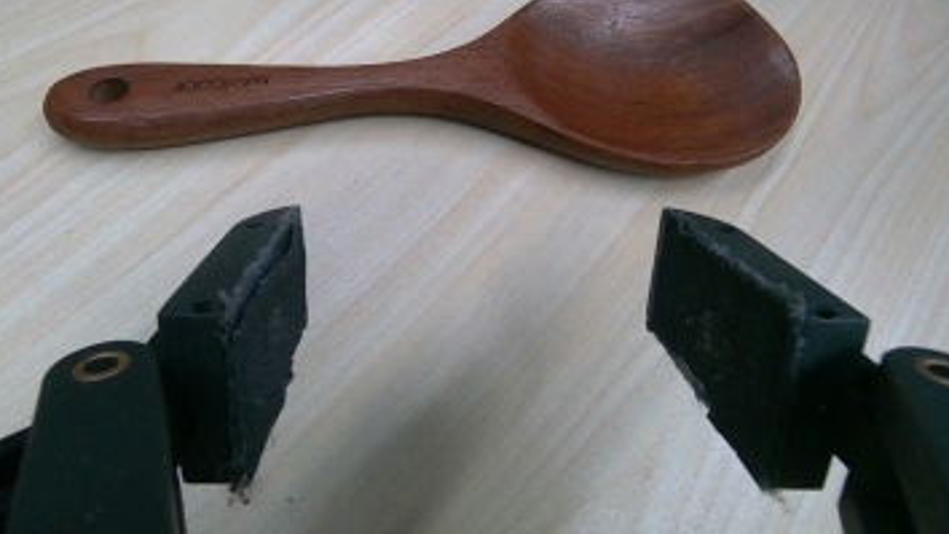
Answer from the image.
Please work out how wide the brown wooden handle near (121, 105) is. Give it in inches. ~0.7 in
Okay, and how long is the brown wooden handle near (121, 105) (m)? ~0.101 m
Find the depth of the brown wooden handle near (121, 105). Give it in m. ~0.150 m
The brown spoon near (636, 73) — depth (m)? ~0.182 m
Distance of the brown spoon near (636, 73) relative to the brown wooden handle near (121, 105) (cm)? ~14.9 cm
